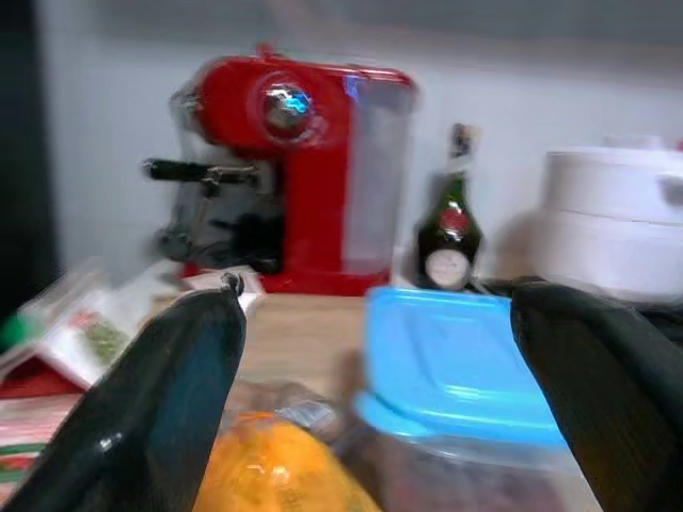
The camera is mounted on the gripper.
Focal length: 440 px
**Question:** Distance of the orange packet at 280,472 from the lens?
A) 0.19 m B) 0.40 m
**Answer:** A

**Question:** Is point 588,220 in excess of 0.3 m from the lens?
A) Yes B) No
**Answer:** A

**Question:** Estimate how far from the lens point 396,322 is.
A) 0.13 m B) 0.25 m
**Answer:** B

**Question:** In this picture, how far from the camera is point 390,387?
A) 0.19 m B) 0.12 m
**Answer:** A

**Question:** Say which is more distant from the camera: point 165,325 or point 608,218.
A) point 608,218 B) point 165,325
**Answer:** A

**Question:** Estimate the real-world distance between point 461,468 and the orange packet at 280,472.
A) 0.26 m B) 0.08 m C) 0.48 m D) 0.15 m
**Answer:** B

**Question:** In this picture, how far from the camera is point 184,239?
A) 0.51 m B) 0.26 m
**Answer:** A

